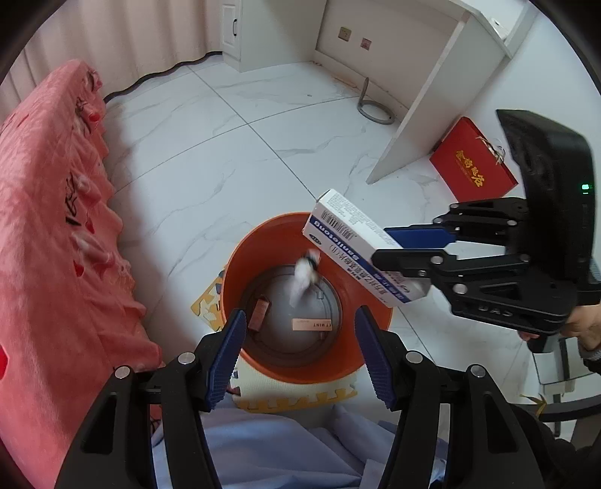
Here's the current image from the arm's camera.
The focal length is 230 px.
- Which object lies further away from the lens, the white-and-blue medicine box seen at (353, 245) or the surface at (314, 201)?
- The surface at (314, 201).
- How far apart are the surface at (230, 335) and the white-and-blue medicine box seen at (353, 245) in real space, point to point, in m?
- 0.115 m.
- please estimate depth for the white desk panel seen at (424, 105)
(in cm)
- 46.1 cm.
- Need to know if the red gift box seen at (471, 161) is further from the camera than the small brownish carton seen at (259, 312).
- Yes.
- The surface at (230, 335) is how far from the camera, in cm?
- 9.5 cm.
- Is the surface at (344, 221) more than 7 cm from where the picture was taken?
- Yes.
